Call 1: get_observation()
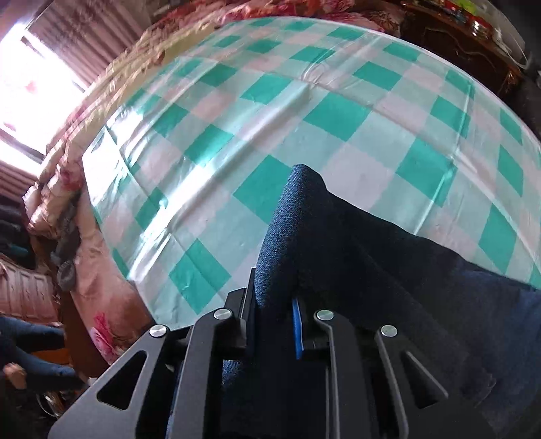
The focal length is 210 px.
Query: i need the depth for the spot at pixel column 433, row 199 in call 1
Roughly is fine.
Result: 145 millimeters.
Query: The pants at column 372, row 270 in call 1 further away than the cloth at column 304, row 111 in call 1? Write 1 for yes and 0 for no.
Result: 0
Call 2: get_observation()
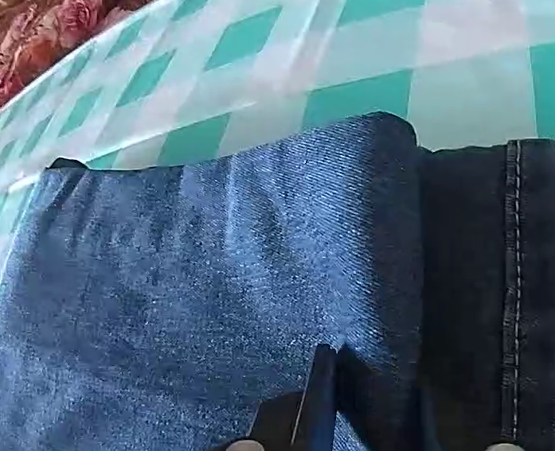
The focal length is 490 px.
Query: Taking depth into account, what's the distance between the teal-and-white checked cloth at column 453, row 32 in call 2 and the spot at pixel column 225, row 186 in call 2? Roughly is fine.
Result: 133 millimeters.
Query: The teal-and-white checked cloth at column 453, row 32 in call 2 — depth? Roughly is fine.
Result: 215 millimeters.
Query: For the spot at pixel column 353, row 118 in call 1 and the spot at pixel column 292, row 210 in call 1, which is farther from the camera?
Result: The spot at pixel column 353, row 118 in call 1.
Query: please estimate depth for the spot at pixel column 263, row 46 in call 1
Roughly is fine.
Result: 279 millimeters.
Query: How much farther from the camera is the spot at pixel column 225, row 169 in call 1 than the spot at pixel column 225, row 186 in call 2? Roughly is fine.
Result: 29 millimeters.
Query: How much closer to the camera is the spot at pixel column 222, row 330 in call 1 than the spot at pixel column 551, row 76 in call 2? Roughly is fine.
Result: 95 millimeters.
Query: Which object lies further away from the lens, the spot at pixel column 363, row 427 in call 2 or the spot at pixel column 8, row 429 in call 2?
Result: The spot at pixel column 8, row 429 in call 2.
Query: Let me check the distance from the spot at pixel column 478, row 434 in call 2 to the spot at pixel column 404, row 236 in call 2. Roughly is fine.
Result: 58 millimeters.
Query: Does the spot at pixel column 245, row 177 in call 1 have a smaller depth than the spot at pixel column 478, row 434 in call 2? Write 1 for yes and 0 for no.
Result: 0
